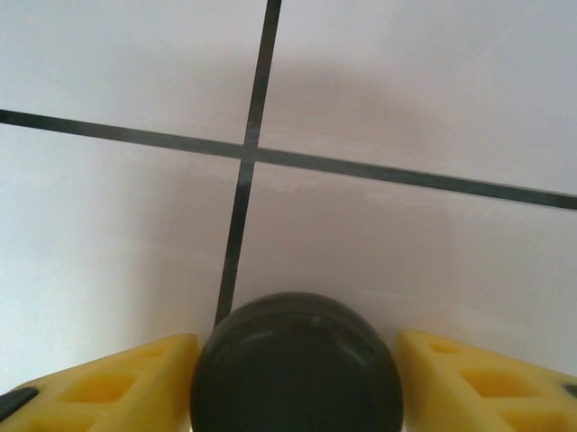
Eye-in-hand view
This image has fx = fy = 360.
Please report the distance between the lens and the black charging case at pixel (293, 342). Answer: 0.076m
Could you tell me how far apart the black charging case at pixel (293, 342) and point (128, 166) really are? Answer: 0.066m
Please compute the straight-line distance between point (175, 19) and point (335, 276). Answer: 0.084m
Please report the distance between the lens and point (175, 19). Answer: 0.099m
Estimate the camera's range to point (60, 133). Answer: 0.100m
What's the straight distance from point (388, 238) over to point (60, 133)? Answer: 0.096m
